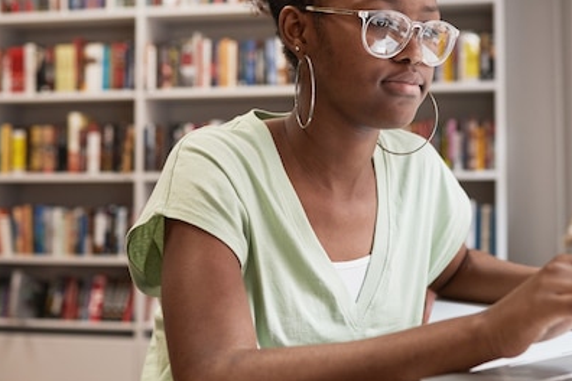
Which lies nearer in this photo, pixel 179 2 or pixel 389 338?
pixel 389 338

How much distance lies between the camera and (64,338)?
407 centimetres

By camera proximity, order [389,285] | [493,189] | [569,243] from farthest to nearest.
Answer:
[493,189] → [569,243] → [389,285]

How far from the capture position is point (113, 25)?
430 centimetres

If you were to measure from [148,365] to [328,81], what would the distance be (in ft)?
1.46

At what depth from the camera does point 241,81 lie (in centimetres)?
396

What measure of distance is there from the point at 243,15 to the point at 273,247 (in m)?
3.11

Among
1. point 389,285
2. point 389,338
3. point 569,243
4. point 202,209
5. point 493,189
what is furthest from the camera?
point 493,189

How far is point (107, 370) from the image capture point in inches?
157

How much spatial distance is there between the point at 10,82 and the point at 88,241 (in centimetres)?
88

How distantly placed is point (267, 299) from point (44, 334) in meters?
3.47

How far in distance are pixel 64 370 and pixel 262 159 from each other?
3.25m

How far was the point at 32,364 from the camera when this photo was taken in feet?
13.4

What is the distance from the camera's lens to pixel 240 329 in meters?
0.86

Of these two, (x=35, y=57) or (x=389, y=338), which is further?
(x=35, y=57)

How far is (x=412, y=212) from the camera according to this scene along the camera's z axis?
1223 millimetres

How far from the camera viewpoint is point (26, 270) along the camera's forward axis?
4369mm

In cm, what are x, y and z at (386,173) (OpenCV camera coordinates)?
(15, -2, 124)

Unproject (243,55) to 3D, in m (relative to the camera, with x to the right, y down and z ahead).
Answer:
(-0.20, -0.64, 3.95)

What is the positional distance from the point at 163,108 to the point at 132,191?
459 mm

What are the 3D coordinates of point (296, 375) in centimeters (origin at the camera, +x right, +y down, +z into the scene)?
(1, 17, 79)

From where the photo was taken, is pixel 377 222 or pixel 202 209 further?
pixel 377 222

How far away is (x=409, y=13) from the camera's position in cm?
106
